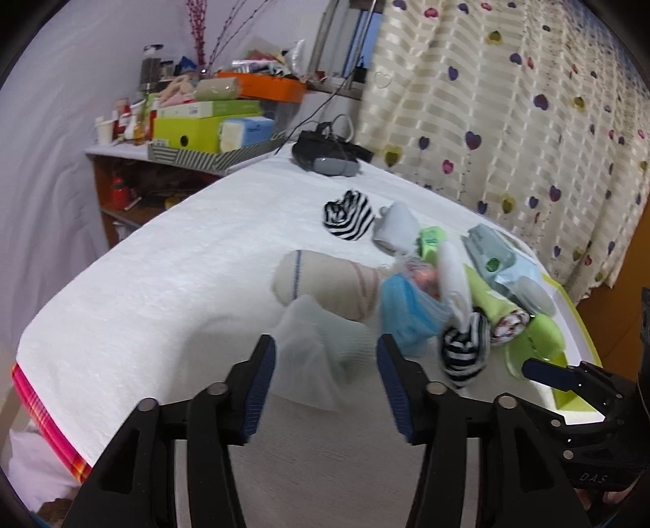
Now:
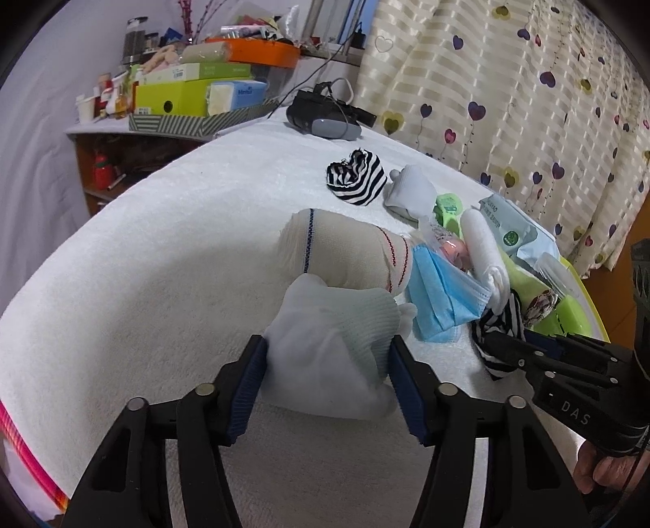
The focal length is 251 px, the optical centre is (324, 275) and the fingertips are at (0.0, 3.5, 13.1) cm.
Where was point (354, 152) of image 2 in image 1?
[347, 192]
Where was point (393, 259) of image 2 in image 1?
[363, 291]
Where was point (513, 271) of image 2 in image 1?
[482, 294]
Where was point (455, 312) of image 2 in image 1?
[417, 330]
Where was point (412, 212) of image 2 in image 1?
[395, 245]
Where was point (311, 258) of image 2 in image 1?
[299, 291]
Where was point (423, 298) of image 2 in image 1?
[392, 318]
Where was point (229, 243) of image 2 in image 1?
[239, 271]
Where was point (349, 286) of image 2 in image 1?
[330, 311]
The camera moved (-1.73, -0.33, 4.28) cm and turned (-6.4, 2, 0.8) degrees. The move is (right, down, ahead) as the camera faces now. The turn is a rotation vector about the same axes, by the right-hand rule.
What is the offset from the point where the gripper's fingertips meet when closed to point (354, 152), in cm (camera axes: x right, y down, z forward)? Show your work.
In image 1: (347, 192)
Lens distortion: too large to triangulate
Depth by eye: about 26.0 cm
Right of the camera: about 3.4 cm
Down from the camera: about -14.0 cm
Offset = (right, down, depth) - fingertips = (3.4, -14.0, 26.0) - (0.0, 3.5, 13.1) = (3.4, -17.5, 12.9) cm
Between the fingers? no
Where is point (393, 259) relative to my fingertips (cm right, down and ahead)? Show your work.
In image 1: (363, 291)
Lens distortion: small
With the camera's turn undone = (363, 291) rotated by (6.4, -2, -0.8) degrees = (354, 262)
Shift in x = 354 - 393 = -39 px
Pixels from centre = 354 - 324 = 30 px
Depth = (focal length * move right - pixels from centre * move ahead) / shift = (251 * (-1.73) - 30 * 4.28) / (-39) = (-434.23 - 128.4) / (-39) = -562.63 / (-39) = 14.4 cm
Right of the camera = (x - centre x) * depth / focal length = (393 - 324) * 14.4 / 251 = 4.0 cm
Down from the camera = (y - centre y) * depth / focal length = (259 - 275) * 14.4 / 251 = -0.9 cm
Offset = (right, down, depth) - fingertips = (4.0, -0.9, 14.4) - (0.0, 3.5, 13.1) = (4.0, -4.4, 1.3) cm
Between the fingers? no
